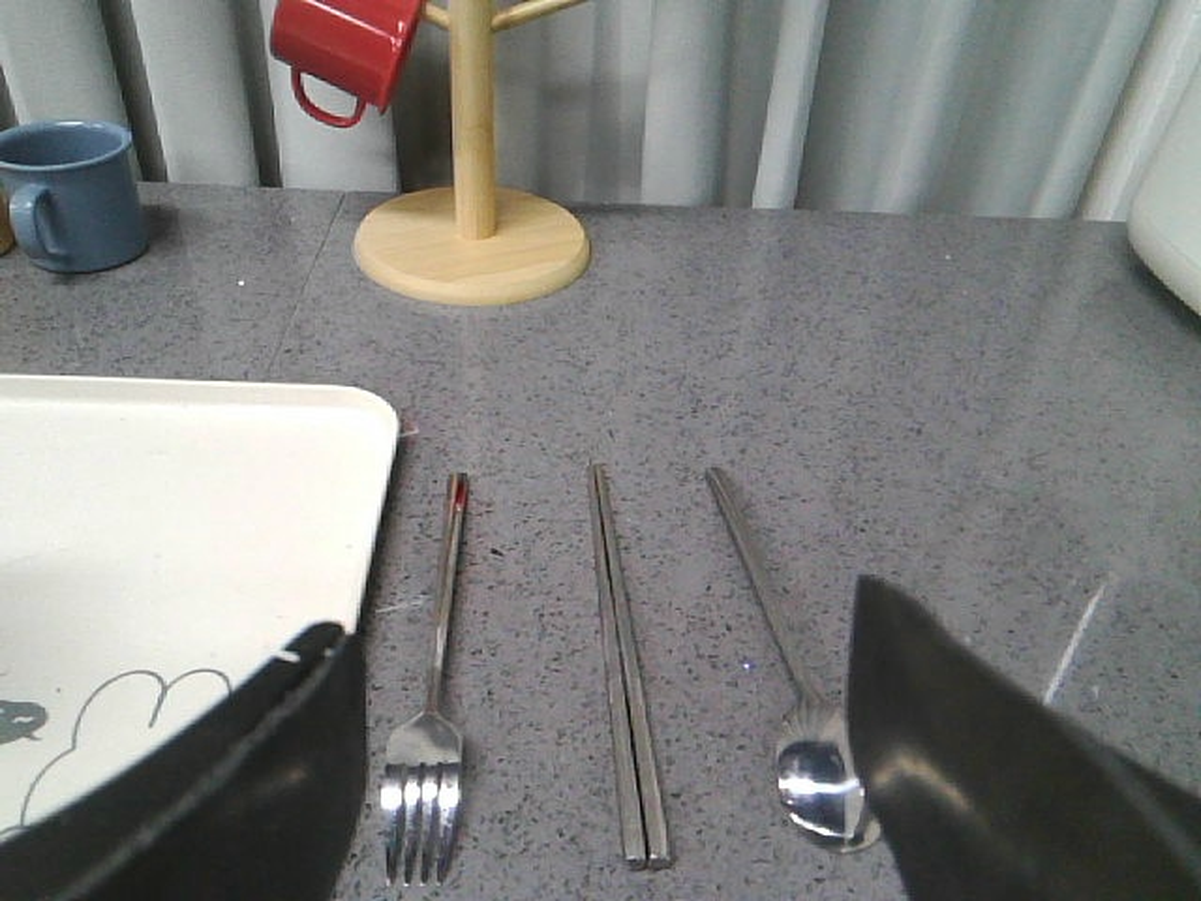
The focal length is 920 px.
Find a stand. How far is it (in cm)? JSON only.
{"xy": [470, 237], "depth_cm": 58.5}
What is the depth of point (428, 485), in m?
0.415
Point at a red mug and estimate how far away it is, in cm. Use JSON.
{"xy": [342, 47], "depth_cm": 50.3}
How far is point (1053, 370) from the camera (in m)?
0.523
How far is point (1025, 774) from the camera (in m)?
0.076
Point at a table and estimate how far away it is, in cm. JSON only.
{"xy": [843, 357], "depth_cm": 52.2}
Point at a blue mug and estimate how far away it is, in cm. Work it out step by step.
Location: (77, 190)
Edge pixels: (59, 121), (86, 273)
Size in pixels = √((86 - 59)² + (273 - 121)²) = 154 px
Actual size ≈ 9.2 cm
Depth = focal length · actual size / size in pixels = 920 · 9.2 / 154 = 55.0 cm
